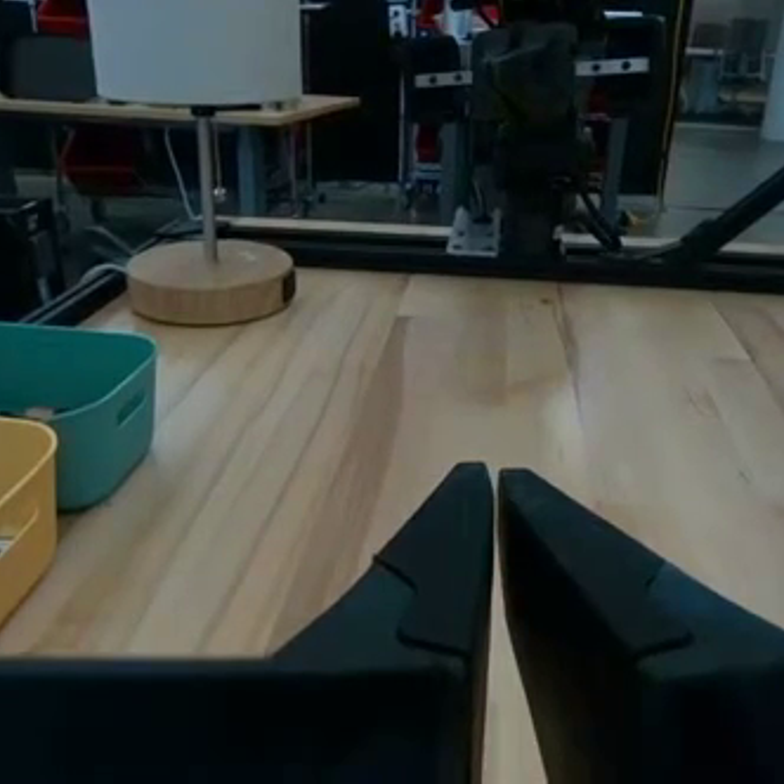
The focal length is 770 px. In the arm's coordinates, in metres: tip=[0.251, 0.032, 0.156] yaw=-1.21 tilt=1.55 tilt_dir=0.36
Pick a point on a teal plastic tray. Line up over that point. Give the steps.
Teal plastic tray: pixel (55, 374)
Going straight down, the gripper lands: below the image
Offset right in the image ≈ -0.222 m
Offset up in the image ≈ 0.318 m
Image right, in the arm's axes = (cos(yaw), sin(yaw)) = (cos(-1.21), sin(-1.21)) = (0.353, -0.936)
Image up, in the arm's axes = (-sin(yaw), cos(yaw)) = (0.936, 0.353)
Move = offset right × image right + offset up × image up = -0.222 × (0.353, -0.936) + 0.318 × (0.936, 0.353) = (0.219, 0.320) m
Target = tip + move = (0.251, 0.032) + (0.219, 0.320) = (0.470, 0.352) m
Length of the move = √(0.219² + 0.320²) = 0.388 m
Lined up before the move (within 0.02 m)? 0.388 ≥ 0.02, so no
